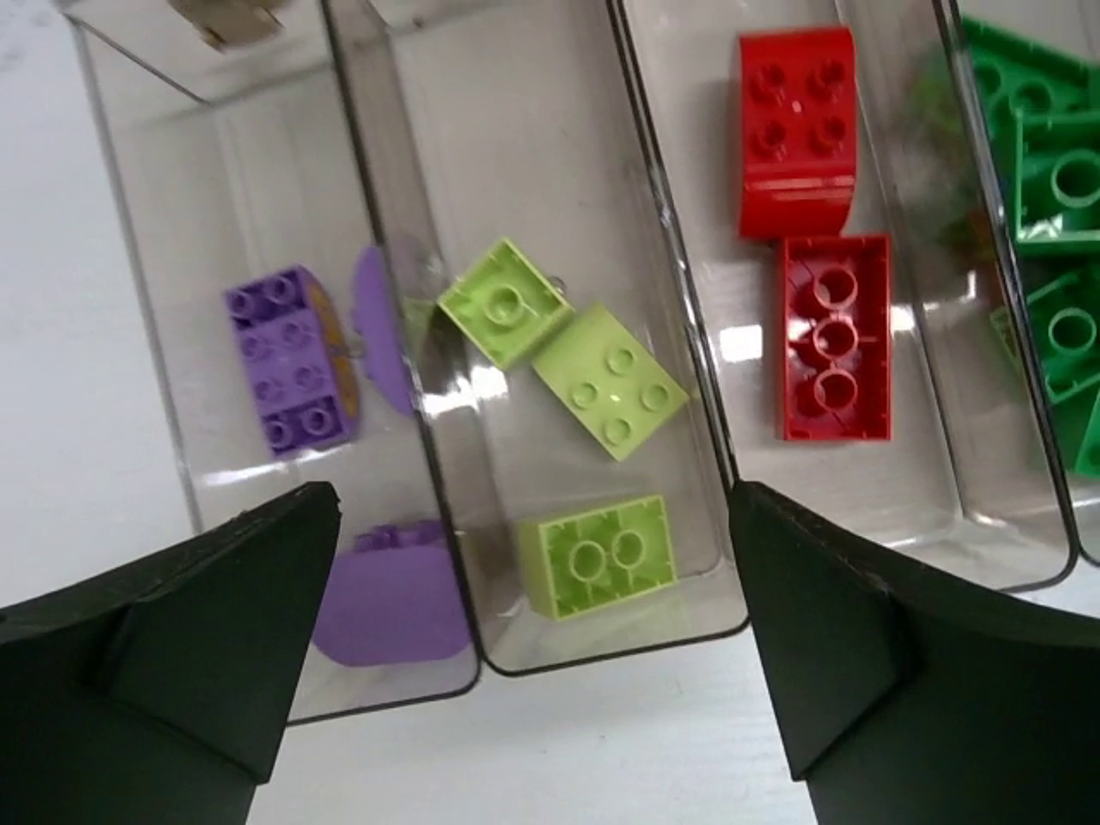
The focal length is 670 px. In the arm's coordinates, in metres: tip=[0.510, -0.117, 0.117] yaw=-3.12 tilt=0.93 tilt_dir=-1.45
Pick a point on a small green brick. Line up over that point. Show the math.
Small green brick: pixel (612, 385)
Where the gripper would land: (575, 476)
Offset right in the image ≈ 0.015 m
Offset up in the image ≈ 0.031 m
Image right, in the arm's axes = (cos(yaw), sin(yaw)) = (cos(-3.12), sin(-3.12)) = (-1.000, -0.022)
Image up, in the arm's axes = (-sin(yaw), cos(yaw)) = (0.022, -1.000)
Move = offset right × image right + offset up × image up = 0.015 × (-1.000, -0.022) + 0.031 × (0.022, -1.000) = (-0.014, -0.031) m
Target = tip + move = (0.510, -0.117) + (-0.014, -0.031) = (0.496, -0.148) m
Distance to move = √((-0.014)² + (-0.031)²) = 0.034 m
Lined up already (within 0.02 m)? 0.034 ≥ 0.02, so no
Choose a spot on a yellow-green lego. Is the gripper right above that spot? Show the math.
Yellow-green lego: pixel (602, 557)
Where the gripper would land: (575, 476)
Offset right in the image ≈ 0.011 m
Offset up in the image ≈ -0.025 m
Image right, in the arm's axes = (cos(yaw), sin(yaw)) = (cos(-3.12), sin(-3.12)) = (-1.000, -0.022)
Image up, in the arm's axes = (-sin(yaw), cos(yaw)) = (0.022, -1.000)
Move = offset right × image right + offset up × image up = 0.011 × (-1.000, -0.022) + (-0.025) × (0.022, -1.000) = (-0.012, 0.025) m
Target = tip + move = (0.510, -0.117) + (-0.012, 0.025) = (0.498, -0.092) m
Distance to move = √((-0.012)² + 0.025²) = 0.028 m
Lined up (within 0.02 m)? 0.028 ≥ 0.02, so no
